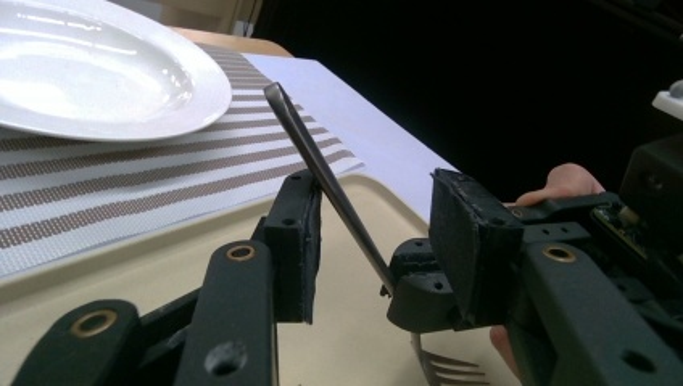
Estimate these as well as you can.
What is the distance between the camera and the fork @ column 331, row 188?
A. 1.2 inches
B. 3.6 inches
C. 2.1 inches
B.

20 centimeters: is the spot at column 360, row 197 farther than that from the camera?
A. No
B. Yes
B.

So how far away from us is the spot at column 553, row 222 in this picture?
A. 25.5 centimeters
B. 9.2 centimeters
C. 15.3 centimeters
C.

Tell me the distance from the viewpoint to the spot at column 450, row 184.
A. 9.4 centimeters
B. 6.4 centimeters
A.

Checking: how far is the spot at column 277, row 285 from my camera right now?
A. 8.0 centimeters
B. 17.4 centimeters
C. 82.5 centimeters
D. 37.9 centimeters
A.

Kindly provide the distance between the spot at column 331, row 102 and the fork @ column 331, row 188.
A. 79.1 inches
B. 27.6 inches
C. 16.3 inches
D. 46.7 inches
C.

